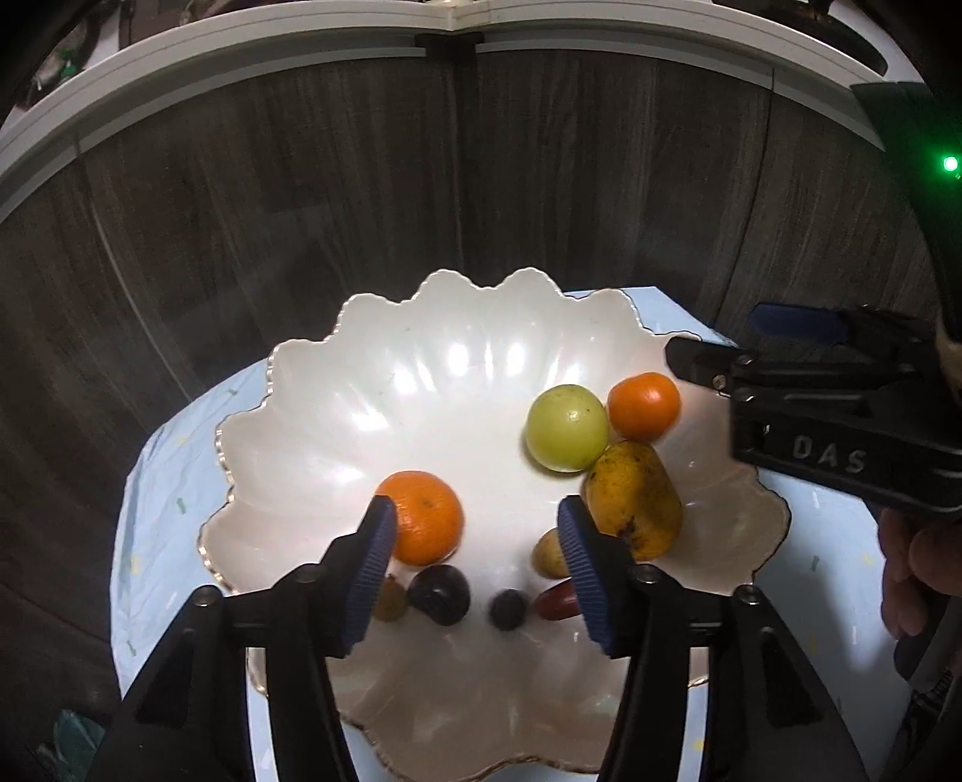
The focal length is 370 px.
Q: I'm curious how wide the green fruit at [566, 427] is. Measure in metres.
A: It measures about 0.047 metres.
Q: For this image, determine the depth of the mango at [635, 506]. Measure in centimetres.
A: The depth is 15.8 centimetres.
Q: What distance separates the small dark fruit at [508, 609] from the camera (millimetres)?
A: Around 154 millimetres.
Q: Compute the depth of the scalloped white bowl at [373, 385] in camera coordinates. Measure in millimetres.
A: I'd estimate 233 millimetres.
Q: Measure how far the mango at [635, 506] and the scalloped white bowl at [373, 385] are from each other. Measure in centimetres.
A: Roughly 17.1 centimetres.
